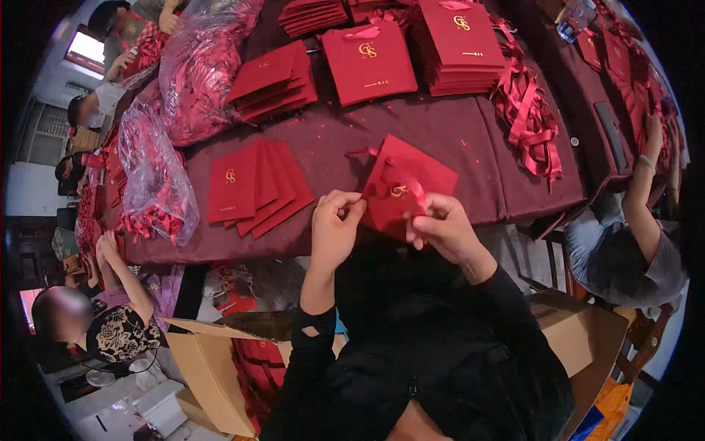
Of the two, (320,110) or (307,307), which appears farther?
(320,110)

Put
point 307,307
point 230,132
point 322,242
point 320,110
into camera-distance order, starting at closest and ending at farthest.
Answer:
1. point 322,242
2. point 307,307
3. point 320,110
4. point 230,132

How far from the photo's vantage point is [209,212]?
41.4 cm

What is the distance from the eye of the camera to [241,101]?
1.177 feet

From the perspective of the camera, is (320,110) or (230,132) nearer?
(320,110)

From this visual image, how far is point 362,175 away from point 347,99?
140 millimetres

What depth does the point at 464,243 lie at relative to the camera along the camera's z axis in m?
0.258

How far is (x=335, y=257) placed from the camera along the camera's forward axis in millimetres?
293

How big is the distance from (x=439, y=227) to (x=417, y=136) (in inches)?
7.46

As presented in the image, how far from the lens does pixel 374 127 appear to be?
1.220 ft

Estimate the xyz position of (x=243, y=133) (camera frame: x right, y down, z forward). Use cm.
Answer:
(-23.4, -19.0, 41.9)

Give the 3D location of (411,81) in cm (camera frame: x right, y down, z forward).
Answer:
(10.7, -24.9, 33.6)

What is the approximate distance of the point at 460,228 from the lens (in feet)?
0.856

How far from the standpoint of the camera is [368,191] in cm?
32.6

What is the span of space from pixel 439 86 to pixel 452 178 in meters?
0.174

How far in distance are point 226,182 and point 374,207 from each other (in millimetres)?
301

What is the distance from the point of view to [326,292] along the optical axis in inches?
12.65

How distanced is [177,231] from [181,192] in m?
0.126

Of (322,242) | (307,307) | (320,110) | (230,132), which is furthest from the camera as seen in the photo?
(230,132)

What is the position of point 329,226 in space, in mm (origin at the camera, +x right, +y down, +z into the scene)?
(-29, 7, 289)

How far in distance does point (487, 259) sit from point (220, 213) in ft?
1.585

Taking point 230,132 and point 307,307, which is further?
point 230,132

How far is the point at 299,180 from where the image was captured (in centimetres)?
38.6
